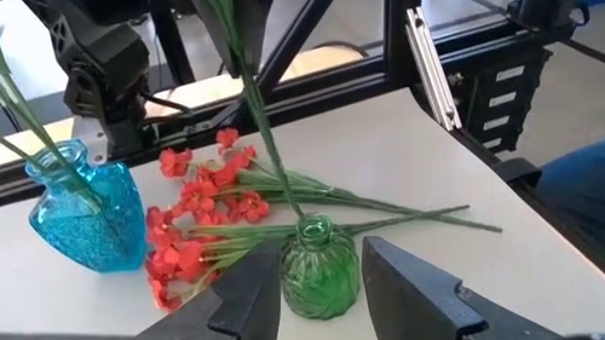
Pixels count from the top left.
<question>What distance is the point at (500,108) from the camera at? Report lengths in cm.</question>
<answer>61.3 cm</answer>
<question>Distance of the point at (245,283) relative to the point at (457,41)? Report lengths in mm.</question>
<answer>572 mm</answer>
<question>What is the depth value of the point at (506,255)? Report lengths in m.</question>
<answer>0.330 m</answer>
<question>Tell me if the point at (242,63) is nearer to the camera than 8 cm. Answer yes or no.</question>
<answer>no</answer>
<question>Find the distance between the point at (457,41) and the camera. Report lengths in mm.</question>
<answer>560 mm</answer>
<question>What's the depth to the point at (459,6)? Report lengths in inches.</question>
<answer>95.0 in</answer>
